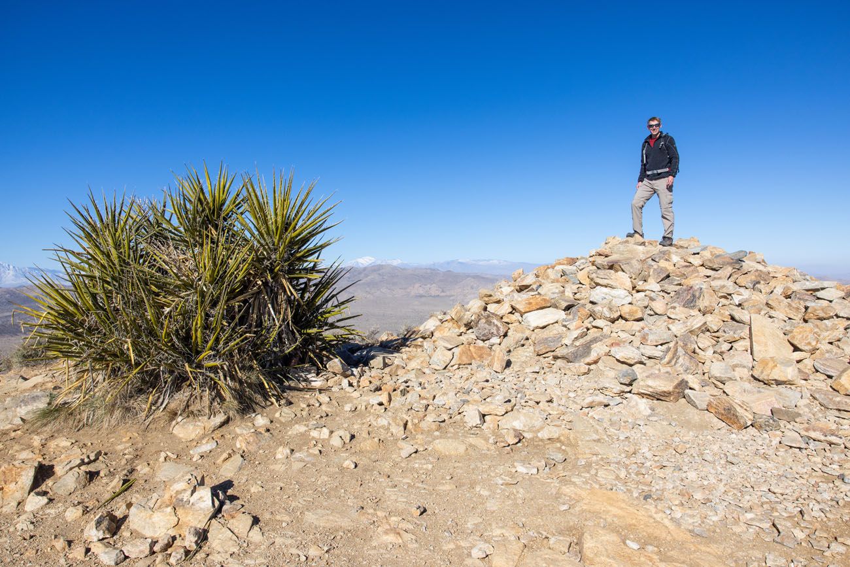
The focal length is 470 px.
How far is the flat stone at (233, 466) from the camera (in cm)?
446.1
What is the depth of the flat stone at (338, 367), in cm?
643.8
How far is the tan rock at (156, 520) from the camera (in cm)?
351.2
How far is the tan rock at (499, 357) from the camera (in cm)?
674.6
